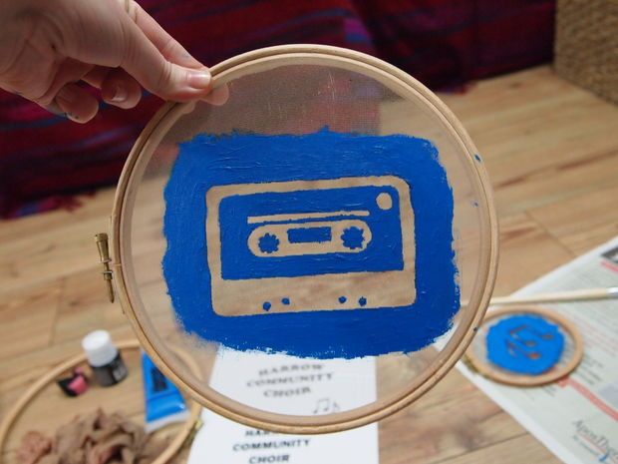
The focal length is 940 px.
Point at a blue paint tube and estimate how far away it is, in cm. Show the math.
Pixel: (160, 398)
Edges: (144, 352), (169, 423)
Span in the image = √((169 − 144)² + (423 − 352)²) = 75 px
Physical span ≈ 9.5 cm
Depth = focal length × physical span ÷ span in the image = 940 × 9.5 ÷ 75 = 119.1 cm
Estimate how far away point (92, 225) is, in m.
1.675
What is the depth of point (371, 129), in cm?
93.6
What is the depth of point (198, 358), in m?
0.985
